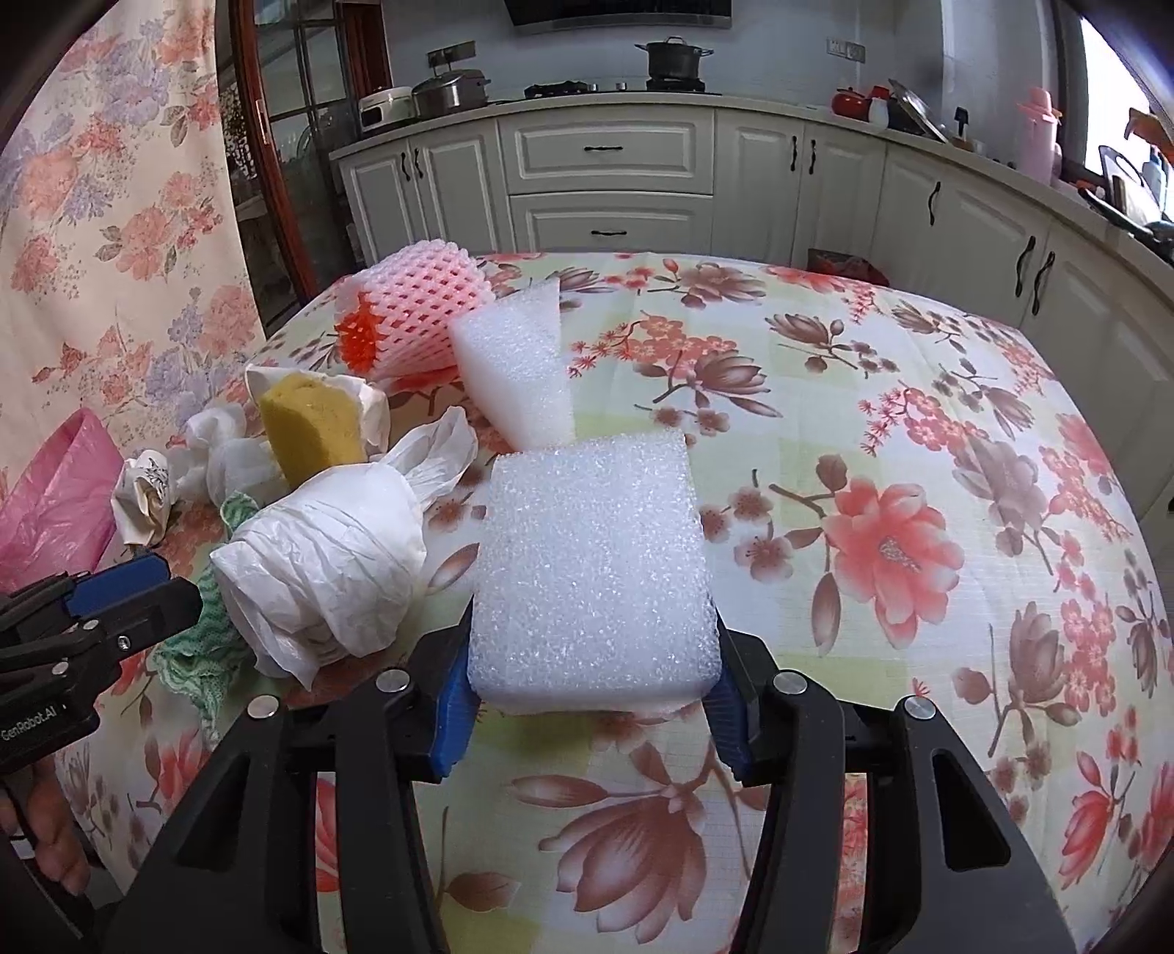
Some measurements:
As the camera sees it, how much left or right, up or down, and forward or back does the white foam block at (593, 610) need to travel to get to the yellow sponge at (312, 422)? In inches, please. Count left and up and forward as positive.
4.4, 2.0, 2.4
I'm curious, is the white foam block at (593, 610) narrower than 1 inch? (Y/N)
N.
